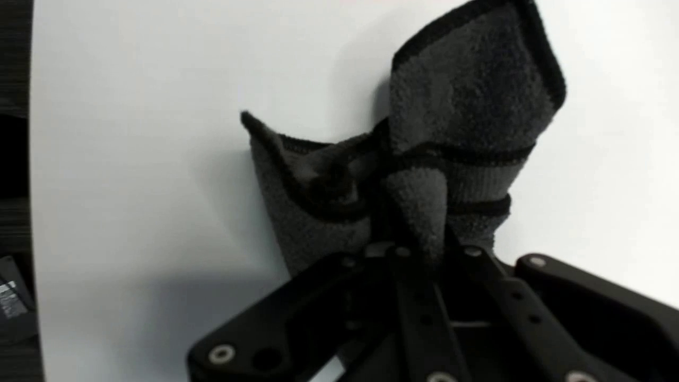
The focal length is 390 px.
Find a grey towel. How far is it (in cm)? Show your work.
Location: (411, 181)
Edges: (267, 207), (565, 94)
Apparent span = sqrt((565 - 267)^2 + (207 - 94)^2) = 319 px
Actual span ≈ 11.3 cm
Distance from the camera = focal length * actual span / apparent span = 390 * 11.3 / 319 = 13.8 cm
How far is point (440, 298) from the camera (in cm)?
9.7
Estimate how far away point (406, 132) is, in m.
0.145
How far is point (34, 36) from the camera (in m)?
0.178
